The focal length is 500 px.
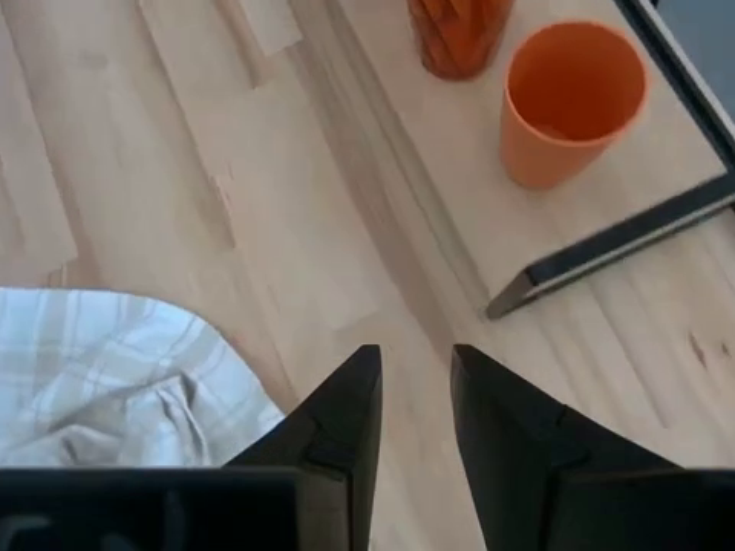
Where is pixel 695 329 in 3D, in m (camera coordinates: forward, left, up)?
(0.382, -0.256, -0.042)

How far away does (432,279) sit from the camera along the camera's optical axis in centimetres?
41.6

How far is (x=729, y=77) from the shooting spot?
1.266 meters

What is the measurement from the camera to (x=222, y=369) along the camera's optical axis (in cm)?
41.2

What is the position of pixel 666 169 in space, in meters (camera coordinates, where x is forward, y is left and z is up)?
(0.369, -0.225, 0.080)

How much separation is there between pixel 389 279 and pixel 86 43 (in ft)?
1.302

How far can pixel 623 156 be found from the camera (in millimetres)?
374

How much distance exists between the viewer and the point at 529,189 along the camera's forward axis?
1.232 ft

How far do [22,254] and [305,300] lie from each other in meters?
0.276

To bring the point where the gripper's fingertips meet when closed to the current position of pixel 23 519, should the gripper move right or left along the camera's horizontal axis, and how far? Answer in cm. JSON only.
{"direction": "left", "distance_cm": 3.8}

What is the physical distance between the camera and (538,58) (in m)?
0.307

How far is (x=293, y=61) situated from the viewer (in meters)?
0.475

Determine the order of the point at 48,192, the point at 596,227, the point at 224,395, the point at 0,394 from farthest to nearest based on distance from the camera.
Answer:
the point at 48,192, the point at 0,394, the point at 224,395, the point at 596,227

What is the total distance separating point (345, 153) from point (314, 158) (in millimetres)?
28

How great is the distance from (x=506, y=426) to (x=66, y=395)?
42.0 cm

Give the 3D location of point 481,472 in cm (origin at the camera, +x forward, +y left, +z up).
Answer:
(9.0, -2.1, -3.6)

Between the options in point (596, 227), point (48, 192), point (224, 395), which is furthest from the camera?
point (48, 192)

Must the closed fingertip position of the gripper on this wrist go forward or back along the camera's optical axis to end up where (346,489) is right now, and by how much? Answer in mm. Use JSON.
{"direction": "back", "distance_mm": 50}

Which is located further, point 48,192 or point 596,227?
point 48,192

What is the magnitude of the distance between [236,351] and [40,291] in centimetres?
19.4

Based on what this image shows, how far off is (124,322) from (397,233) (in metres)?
0.247

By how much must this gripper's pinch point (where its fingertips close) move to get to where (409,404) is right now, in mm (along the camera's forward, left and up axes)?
(289, -21, -84)

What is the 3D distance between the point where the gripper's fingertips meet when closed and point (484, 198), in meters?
0.291

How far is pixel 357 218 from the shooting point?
43.5cm

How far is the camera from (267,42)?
483 millimetres

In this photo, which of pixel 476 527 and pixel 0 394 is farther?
pixel 0 394

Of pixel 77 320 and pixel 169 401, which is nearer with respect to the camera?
pixel 169 401
